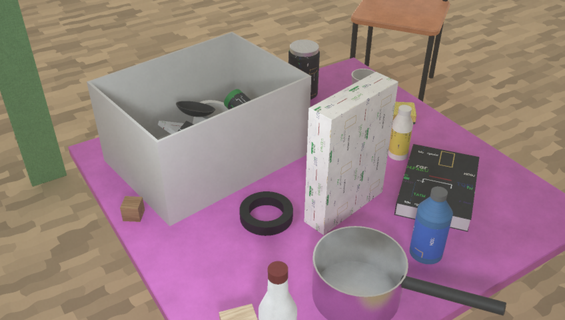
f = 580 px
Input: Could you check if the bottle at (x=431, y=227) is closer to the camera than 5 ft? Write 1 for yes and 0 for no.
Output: 1
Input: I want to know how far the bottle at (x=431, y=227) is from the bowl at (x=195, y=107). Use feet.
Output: about 2.1 ft
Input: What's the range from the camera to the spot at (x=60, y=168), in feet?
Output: about 8.5 ft
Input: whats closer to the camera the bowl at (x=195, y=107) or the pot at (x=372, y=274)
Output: the pot
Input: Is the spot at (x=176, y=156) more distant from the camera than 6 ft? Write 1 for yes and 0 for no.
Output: 0
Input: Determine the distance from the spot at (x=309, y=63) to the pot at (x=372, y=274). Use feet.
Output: about 2.2 ft
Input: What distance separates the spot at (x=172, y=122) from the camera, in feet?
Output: about 4.8 ft
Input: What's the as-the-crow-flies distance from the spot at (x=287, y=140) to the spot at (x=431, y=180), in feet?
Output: about 1.1 ft
